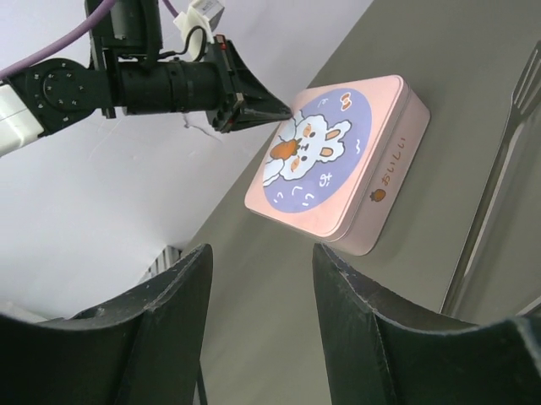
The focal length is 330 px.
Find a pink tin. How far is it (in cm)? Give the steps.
Location: (330, 177)
Opposite edges: (305, 232), (373, 79)
Size in pixels = √((373 - 305)² + (232 - 79)²) = 167 px
Physical size ≈ 17.9 cm
Depth = focal length × physical size / size in pixels = 330 × 17.9 / 167 = 35.4 cm
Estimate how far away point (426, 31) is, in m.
0.412
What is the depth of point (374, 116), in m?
0.327
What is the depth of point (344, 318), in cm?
8.8
